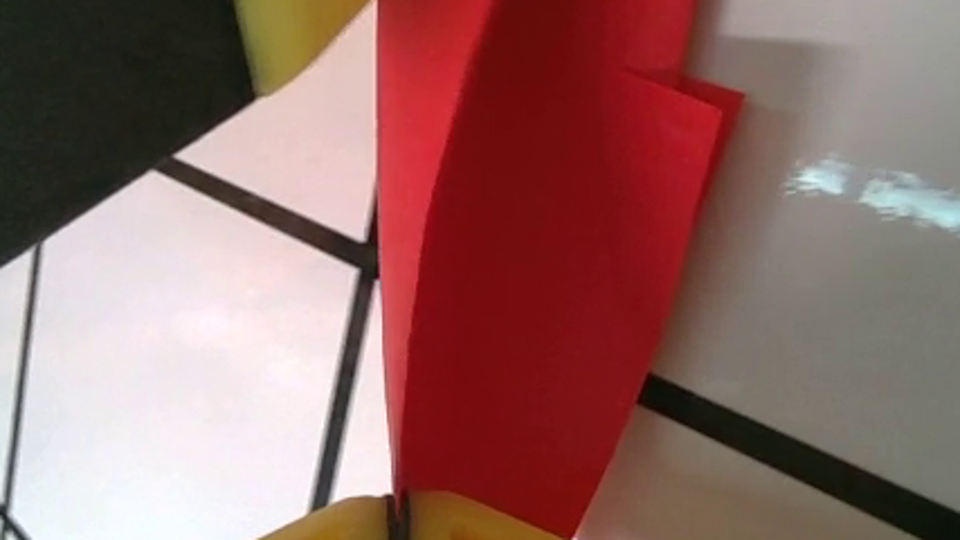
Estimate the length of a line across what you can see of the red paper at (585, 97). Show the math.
Physical size ≈ 4.1 cm
Edge pixels: (378, 86), (737, 106)
Size in the image = √((737 − 378)² + (106 − 86)²) = 360 px
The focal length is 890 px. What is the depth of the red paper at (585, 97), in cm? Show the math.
Depth = focal length × physical size / size in the image = 890 × 4.1 / 360 = 10.1 cm
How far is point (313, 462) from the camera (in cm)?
13.8
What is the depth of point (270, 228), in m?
0.144
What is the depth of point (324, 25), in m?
0.074
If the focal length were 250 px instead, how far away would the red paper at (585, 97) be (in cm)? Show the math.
Depth = focal length × physical size / size in the image = 250 × 4.1 / 360 = 2.8 cm
